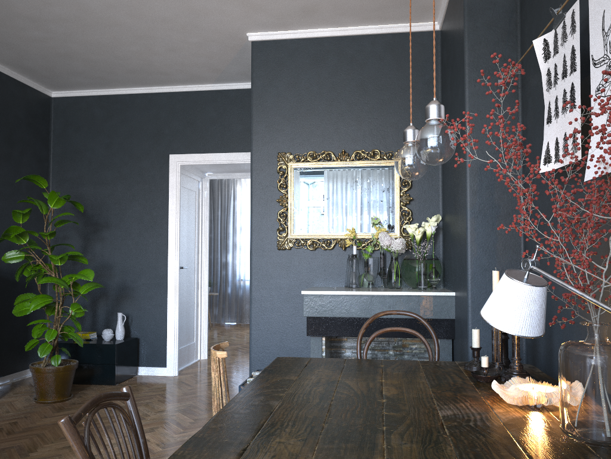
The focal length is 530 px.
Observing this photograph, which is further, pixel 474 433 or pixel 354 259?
pixel 354 259

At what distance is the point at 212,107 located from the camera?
18.0 ft

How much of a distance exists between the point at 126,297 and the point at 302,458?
4.74 m

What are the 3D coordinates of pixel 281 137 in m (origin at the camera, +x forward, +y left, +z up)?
(4.22, 0.19, 0.80)

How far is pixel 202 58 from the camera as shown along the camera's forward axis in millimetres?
4784

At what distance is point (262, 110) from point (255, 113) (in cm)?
6

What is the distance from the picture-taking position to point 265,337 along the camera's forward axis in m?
4.16

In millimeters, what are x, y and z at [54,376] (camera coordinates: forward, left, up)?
(4329, 2053, -1129)

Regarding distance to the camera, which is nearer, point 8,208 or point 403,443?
point 403,443

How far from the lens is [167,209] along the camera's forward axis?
5.52 m

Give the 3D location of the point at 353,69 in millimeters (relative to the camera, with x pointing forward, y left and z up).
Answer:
(4164, -378, 1328)

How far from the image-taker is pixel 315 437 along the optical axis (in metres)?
1.32

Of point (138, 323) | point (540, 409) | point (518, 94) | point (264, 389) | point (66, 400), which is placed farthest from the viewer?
point (138, 323)

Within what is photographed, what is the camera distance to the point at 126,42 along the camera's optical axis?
4.44 meters

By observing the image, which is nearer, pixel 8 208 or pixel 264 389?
pixel 264 389

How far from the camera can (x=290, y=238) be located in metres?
4.14

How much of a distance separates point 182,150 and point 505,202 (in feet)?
11.9

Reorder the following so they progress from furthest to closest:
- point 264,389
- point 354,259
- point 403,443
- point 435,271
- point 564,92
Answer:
point 354,259, point 435,271, point 564,92, point 264,389, point 403,443

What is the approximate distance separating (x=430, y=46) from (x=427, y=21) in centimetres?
19

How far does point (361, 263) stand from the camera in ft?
13.4

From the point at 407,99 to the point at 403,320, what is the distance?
5.71 feet

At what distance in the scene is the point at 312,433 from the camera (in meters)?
1.36

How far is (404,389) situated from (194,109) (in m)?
4.41
